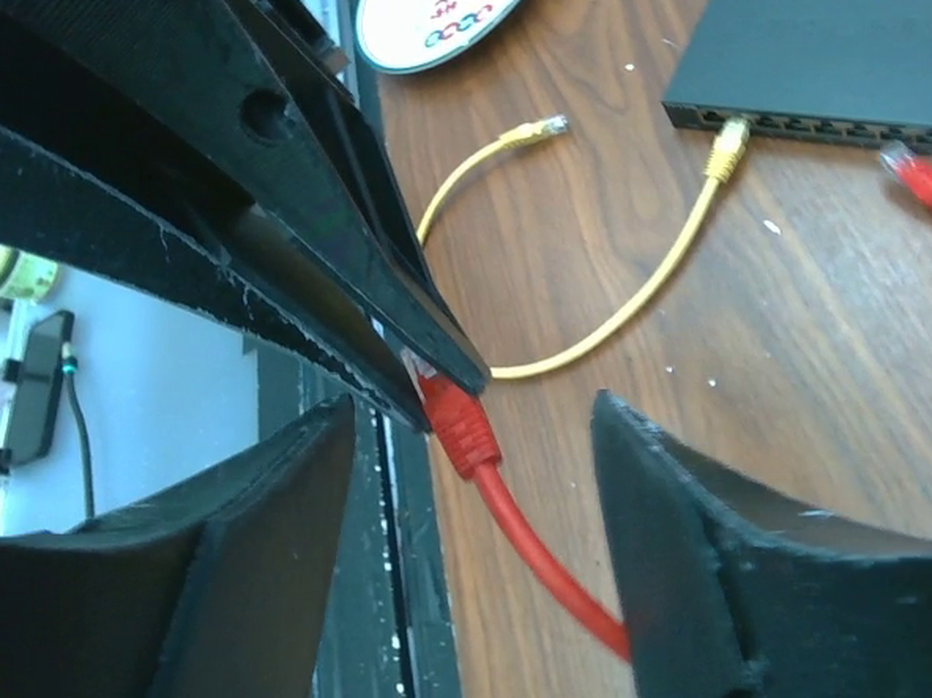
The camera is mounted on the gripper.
### What forward distance along the approach axis separates the fingertips from the red plug located at (924, 178)?
Something like 5.6 inches.

### how far left-right is the red plug located at (924, 178) relative to the hand
Roughly 7.8 inches to the right for the red plug located at (924, 178).

